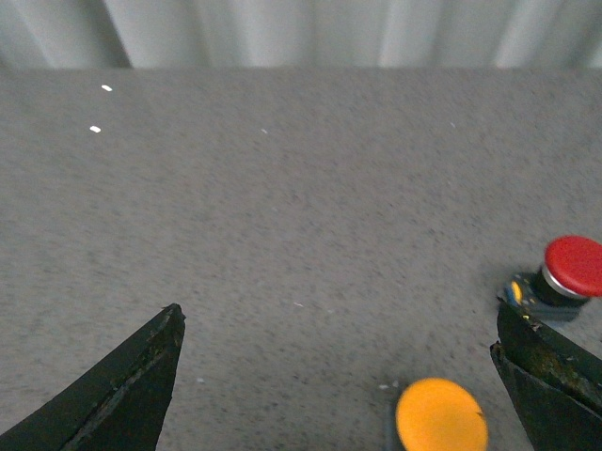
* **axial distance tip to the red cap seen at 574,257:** 10 cm
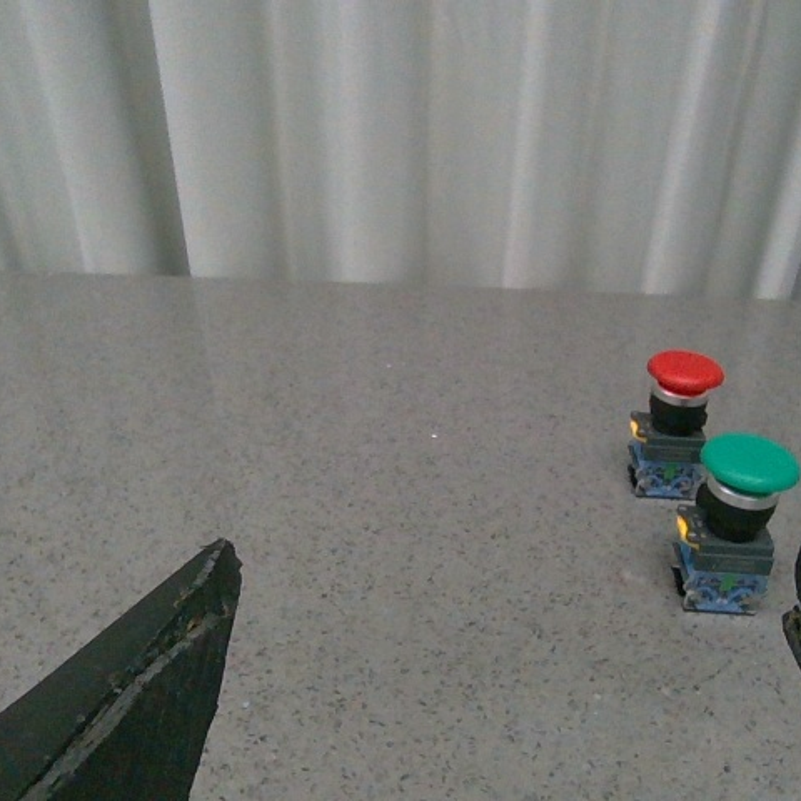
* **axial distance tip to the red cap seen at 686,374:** 22 cm
